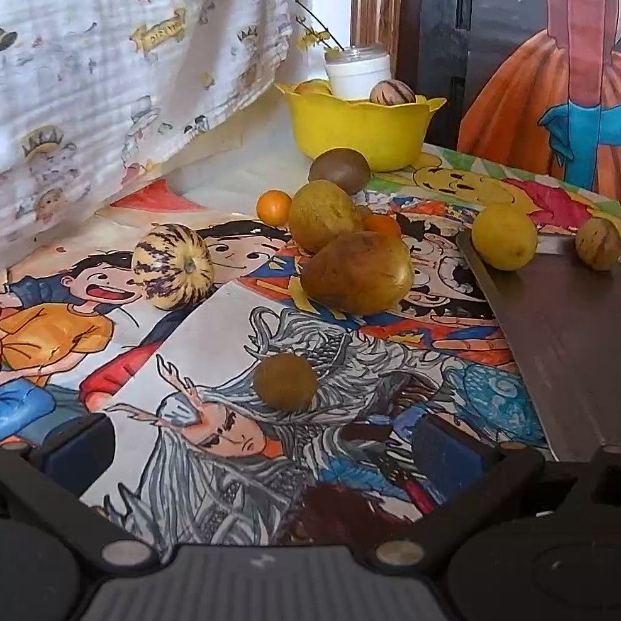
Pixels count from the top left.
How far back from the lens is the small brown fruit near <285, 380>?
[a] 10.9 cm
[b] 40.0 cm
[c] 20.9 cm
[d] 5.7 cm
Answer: [c]
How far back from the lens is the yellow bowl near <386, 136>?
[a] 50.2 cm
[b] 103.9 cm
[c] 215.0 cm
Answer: [a]
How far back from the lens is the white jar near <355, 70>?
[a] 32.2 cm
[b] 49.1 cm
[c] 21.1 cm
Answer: [b]
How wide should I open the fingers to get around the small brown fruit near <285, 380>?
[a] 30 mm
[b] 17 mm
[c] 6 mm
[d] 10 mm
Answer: [a]
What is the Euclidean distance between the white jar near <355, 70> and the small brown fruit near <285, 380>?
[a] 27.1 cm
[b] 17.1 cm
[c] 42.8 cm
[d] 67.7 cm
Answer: [c]
